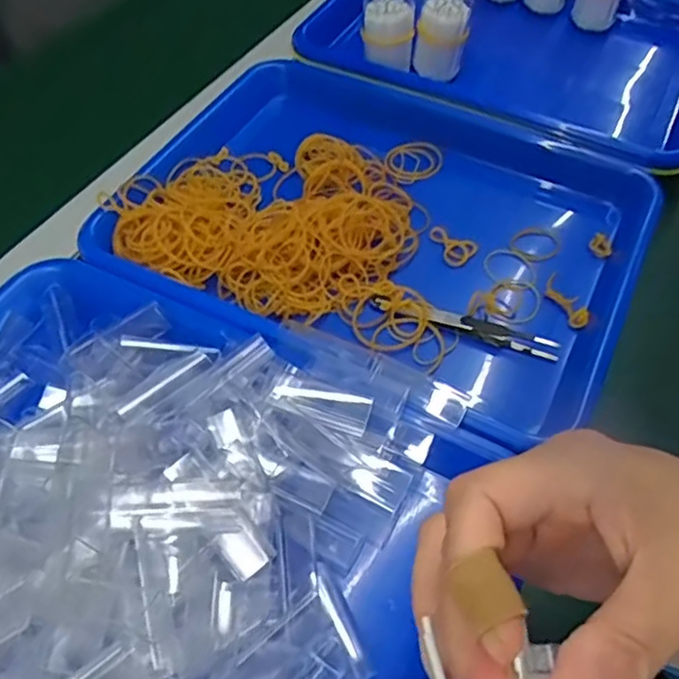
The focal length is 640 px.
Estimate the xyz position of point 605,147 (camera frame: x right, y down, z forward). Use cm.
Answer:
(18.9, -13.7, 45.1)

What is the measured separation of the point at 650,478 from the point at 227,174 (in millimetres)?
361

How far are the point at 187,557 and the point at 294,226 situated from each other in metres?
0.214

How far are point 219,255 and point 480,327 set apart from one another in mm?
170

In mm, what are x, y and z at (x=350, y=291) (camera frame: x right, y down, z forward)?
(7, -30, 403)

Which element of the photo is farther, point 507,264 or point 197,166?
point 197,166

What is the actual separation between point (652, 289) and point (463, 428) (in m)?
0.183

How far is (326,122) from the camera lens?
0.526 meters

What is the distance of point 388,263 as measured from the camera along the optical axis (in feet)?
1.380

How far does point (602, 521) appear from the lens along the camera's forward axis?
0.642 ft

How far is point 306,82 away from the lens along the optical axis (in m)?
0.515

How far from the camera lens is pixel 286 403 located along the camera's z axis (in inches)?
12.43

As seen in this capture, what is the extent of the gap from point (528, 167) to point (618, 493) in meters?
0.330

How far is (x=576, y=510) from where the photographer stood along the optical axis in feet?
0.641

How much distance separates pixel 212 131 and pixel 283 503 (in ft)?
1.123

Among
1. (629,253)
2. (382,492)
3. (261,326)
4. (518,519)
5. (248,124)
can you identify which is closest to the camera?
(518,519)

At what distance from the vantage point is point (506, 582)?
0.175 meters

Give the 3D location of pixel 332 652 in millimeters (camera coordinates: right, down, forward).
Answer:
(-3, 140, 285)

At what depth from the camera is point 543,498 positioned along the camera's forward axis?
19.3 centimetres

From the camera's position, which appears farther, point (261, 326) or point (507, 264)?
point (507, 264)

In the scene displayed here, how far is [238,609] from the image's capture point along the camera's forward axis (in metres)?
0.282

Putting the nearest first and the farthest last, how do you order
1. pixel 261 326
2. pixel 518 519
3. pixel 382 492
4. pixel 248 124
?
pixel 518 519
pixel 382 492
pixel 261 326
pixel 248 124

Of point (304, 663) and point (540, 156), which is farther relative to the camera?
point (540, 156)
